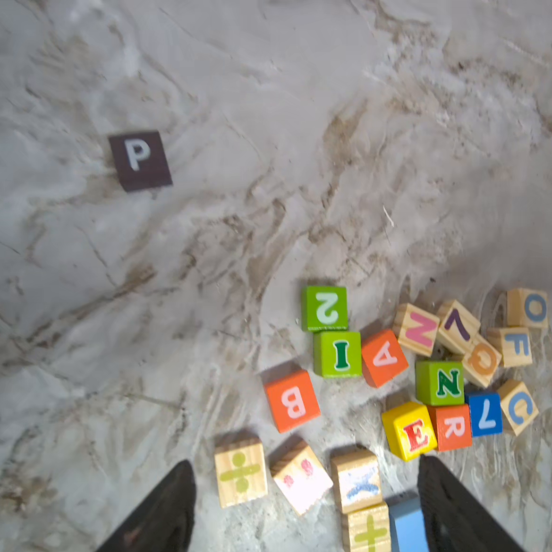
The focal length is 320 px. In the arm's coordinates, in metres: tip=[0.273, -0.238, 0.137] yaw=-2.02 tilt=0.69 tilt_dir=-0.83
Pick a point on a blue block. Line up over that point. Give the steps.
Blue block: at (487, 420)
Where the gripper would land: (255, 405)
Offset right in the image ≈ 0.176 m
Offset up in the image ≈ -0.016 m
Image right, in the arm's axes = (cos(yaw), sin(yaw)) = (cos(-2.02), sin(-2.02)) = (-0.434, -0.901)
Image up, in the arm's axes = (-sin(yaw), cos(yaw)) = (0.901, -0.434)
Move = offset right × image right + offset up × image up = 0.176 × (-0.434, -0.901) + (-0.016) × (0.901, -0.434) = (-0.091, -0.152) m
New position = tip + move = (0.273, -0.238) + (-0.091, -0.152) = (0.182, -0.390) m
Length of the move = √((-0.091)² + (-0.152)²) = 0.177 m
Lined up already (within 0.02 m)? 0.177 ≥ 0.02, so no
